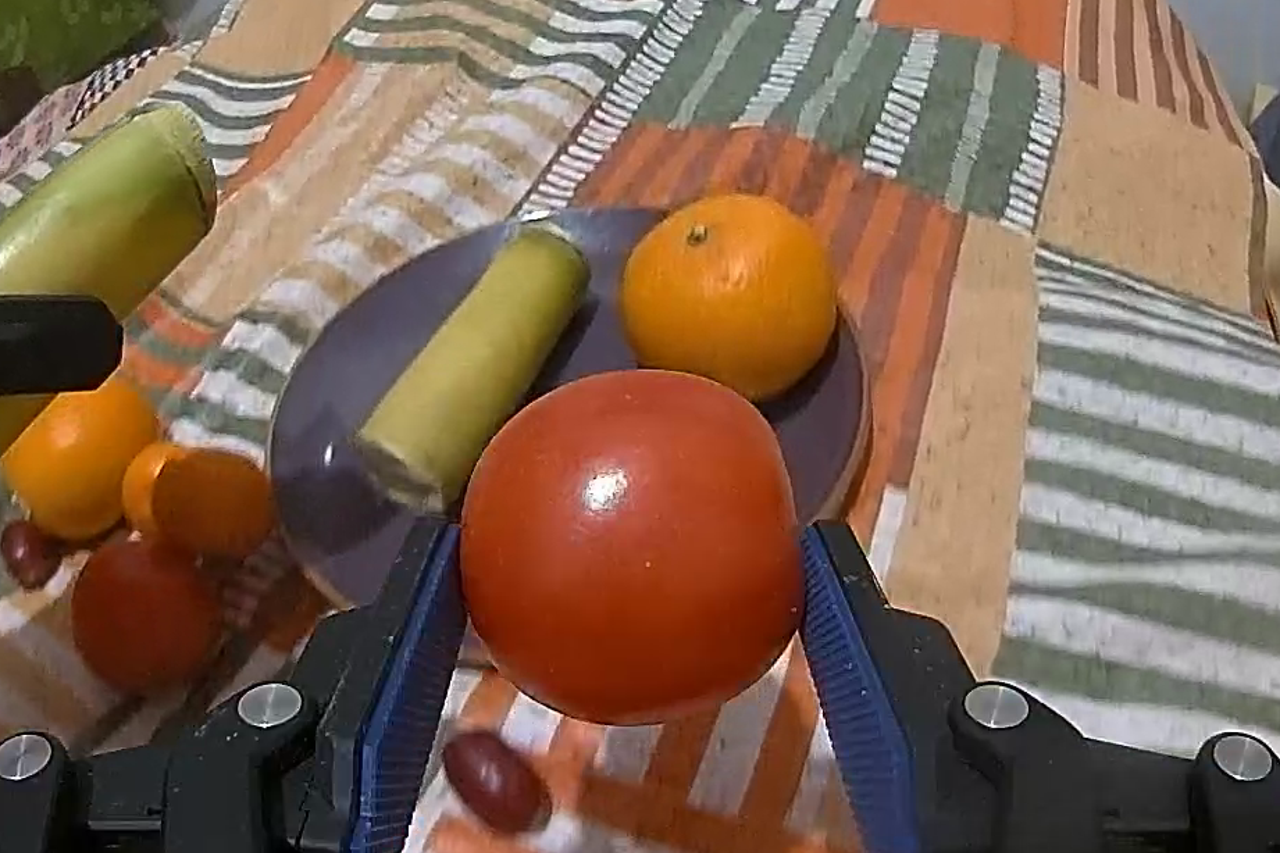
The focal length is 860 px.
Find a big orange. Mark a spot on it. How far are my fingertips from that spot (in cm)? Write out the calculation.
Where the fingertips would meet: pixel (631, 571), depth ≈ 12.9 cm
Big orange: pixel (730, 288), depth ≈ 24.4 cm
Ahead = object depth - fingertip depth = 24.4 - 12.9 = 11.5 cm
Right of the fingertips ≈ 2.9 cm
Down from the fingertips ≈ -5.0 cm
Straight-line distance = √(ahead² + right² + down²) = √(11.5² + 2.9² + (-5.0)²) = 12.9 cm
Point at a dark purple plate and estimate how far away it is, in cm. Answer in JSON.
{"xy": [343, 527], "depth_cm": 24.3}
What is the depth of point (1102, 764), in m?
0.067
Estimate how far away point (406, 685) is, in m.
0.085
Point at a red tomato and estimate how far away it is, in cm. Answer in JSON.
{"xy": [630, 514], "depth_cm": 10.0}
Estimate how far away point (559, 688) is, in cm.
10.2
